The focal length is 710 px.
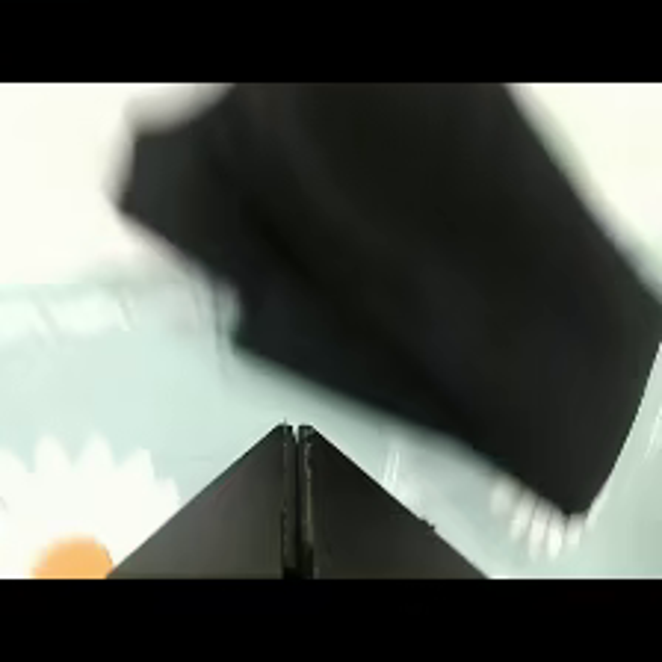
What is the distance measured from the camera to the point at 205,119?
34.8 cm

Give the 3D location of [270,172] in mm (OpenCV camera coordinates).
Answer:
(-20, -88, 366)

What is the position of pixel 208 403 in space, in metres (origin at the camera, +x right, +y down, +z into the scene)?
(-0.050, 0.031, 0.357)

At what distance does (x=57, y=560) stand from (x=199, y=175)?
193mm

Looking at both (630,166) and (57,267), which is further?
(630,166)

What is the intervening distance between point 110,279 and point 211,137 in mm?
86

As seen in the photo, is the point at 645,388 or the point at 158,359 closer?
the point at 158,359

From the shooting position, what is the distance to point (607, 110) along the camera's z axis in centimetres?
48.8

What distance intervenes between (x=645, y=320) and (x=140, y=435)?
0.37m

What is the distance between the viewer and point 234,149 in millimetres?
356

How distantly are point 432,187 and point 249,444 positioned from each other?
7.22 inches

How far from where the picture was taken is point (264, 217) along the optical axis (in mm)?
366

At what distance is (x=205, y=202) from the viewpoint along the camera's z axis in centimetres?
35.1

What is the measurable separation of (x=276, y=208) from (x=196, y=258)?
0.05m

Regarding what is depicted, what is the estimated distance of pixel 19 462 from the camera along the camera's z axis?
0.32m

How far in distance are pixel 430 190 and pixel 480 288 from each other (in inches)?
2.72

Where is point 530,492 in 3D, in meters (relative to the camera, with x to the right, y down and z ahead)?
(0.145, 0.098, 0.465)

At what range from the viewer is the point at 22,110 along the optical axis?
0.31 metres

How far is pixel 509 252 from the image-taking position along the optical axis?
0.45m

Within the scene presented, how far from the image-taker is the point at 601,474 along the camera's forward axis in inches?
19.53
